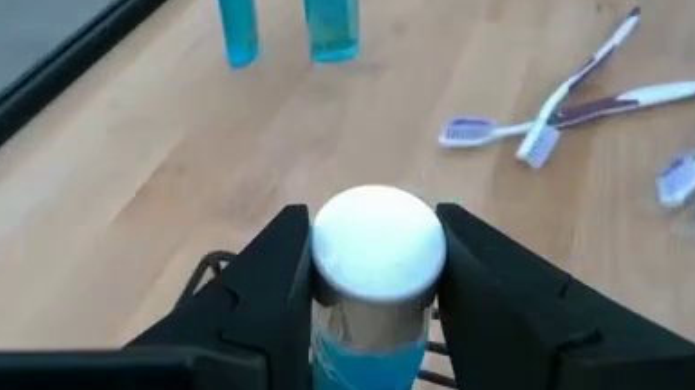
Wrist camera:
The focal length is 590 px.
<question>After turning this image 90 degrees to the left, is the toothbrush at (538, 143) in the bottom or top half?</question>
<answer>Top</answer>
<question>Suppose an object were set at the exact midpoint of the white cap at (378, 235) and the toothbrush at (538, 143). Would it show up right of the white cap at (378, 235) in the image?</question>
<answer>Yes</answer>
